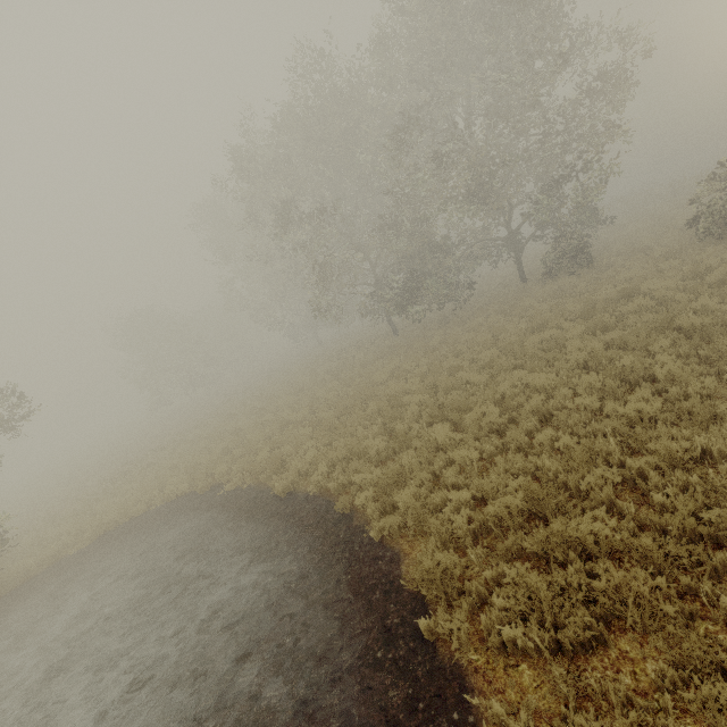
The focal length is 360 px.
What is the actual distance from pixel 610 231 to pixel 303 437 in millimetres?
28206

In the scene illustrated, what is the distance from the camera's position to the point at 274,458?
11984 millimetres

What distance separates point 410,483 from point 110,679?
6.49 metres

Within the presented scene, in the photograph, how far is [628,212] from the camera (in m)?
33.4

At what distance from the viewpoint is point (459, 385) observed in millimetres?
11492

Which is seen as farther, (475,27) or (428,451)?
(475,27)

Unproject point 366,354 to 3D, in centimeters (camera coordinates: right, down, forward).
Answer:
(19, -56, 2406)

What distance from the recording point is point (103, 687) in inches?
253

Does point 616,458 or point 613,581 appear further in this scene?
point 616,458

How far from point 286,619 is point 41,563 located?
13.5 meters

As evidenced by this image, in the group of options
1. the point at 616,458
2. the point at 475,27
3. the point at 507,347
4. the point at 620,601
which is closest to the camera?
the point at 620,601

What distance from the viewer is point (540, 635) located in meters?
3.84

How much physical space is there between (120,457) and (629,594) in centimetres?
3239

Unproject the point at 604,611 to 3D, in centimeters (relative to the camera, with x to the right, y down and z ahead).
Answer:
(261, 269, 394)

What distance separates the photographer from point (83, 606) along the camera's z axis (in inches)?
373

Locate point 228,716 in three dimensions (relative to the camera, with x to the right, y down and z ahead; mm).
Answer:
(-1814, 4753, 4898)

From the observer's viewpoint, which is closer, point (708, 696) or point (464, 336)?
point (708, 696)

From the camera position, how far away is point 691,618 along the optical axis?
11.9 ft

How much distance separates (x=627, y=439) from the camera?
21.0ft

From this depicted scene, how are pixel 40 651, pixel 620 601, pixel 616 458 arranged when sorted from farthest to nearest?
pixel 40 651, pixel 616 458, pixel 620 601

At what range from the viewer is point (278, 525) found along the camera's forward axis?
8.97 metres
